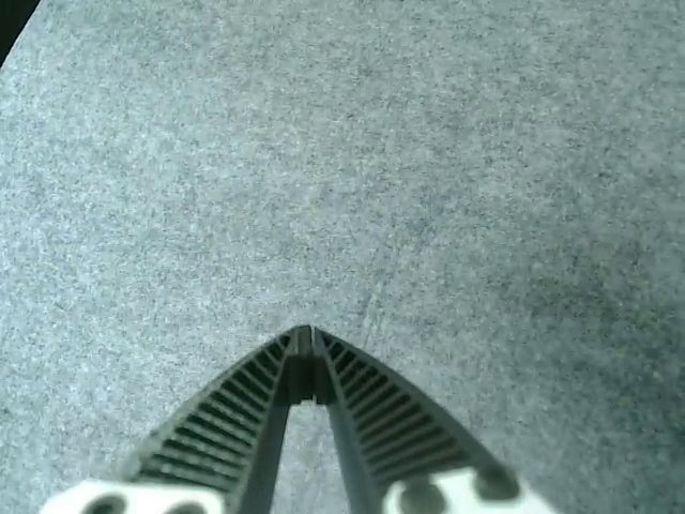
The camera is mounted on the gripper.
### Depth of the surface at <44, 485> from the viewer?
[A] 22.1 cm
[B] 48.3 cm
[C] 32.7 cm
[C] 32.7 cm

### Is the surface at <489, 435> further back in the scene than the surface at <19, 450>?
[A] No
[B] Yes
[A] No

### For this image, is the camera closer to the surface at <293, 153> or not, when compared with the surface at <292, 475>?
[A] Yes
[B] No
[B] No

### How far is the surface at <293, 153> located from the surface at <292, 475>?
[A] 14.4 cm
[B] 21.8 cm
[B] 21.8 cm

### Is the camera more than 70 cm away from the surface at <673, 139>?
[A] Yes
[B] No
[B] No

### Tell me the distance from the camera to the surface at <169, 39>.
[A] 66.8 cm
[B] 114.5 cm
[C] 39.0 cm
[C] 39.0 cm

